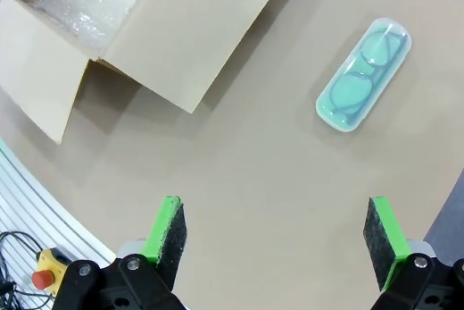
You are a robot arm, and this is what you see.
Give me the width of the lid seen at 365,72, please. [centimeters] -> approx. 6.2 centimeters
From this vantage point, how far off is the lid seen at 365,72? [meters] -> approx. 0.397 meters
